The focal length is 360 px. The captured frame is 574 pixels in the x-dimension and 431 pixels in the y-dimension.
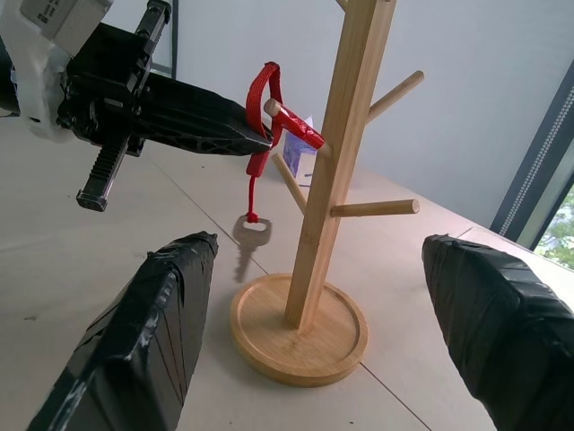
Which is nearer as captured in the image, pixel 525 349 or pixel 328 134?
pixel 525 349

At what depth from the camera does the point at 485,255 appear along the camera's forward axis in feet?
0.252

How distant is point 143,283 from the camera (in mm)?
68

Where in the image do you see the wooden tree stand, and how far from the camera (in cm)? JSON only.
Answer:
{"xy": [337, 171], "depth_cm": 21.2}

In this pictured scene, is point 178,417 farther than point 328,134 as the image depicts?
No

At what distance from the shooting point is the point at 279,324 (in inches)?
11.02

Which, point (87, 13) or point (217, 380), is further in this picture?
point (217, 380)

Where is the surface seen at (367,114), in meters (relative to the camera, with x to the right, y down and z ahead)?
(0.051, -0.060, 0.209)

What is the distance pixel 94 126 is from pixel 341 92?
0.440ft

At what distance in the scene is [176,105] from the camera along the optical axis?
0.613ft

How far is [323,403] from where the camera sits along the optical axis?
0.793 ft

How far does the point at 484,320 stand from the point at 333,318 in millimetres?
235

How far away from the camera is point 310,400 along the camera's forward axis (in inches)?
9.55

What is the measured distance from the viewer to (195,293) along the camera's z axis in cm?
8.1

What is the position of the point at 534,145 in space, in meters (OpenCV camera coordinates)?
(0.614, -0.173, 0.843)

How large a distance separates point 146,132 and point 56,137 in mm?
43

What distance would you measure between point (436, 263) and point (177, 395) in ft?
0.231

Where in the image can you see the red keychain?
(262, 98)

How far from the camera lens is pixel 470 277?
7.6cm
